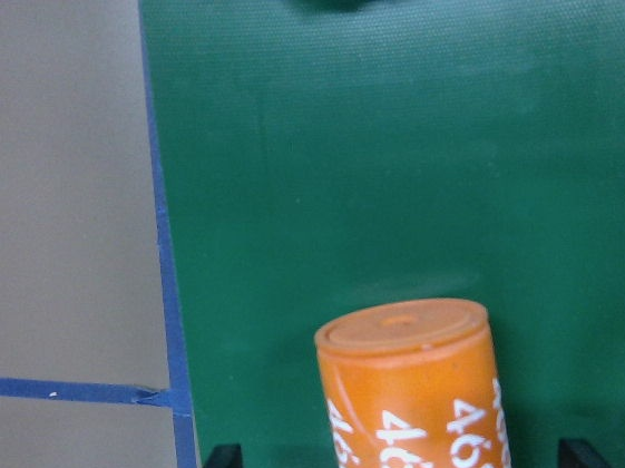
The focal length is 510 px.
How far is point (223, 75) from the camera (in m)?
0.146
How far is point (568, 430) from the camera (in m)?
0.153
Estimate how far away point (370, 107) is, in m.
0.144
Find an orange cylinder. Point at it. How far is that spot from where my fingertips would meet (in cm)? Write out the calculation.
Where the fingertips would meet: pixel (398, 457), depth ≈ 16.0 cm
Orange cylinder: pixel (407, 368), depth ≈ 11.9 cm
Ahead = object depth - fingertip depth = 11.9 - 16.0 = -4.1 cm
Right of the fingertips ≈ -0.1 cm
Down from the fingertips ≈ -3.6 cm
Total distance = sqrt(ahead^2 + right^2 + down^2) = sqrt((-4.1)^2 + (-0.1)^2 + (-3.6)^2) = 5.5 cm
